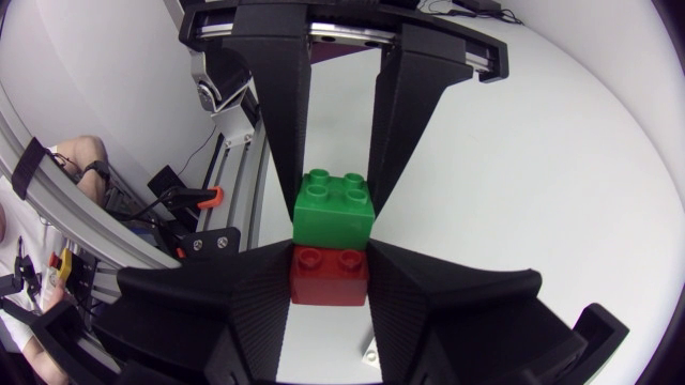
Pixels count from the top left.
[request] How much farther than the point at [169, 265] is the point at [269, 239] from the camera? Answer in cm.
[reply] The point at [269, 239] is farther by 12.5 centimetres.
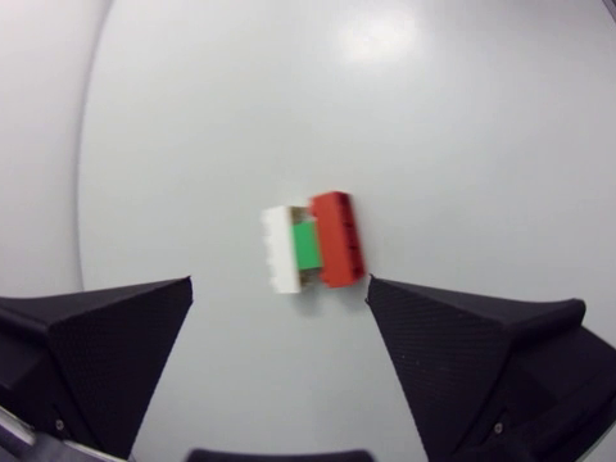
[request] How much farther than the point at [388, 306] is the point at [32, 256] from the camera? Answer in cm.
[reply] The point at [32, 256] is farther by 28.2 centimetres.
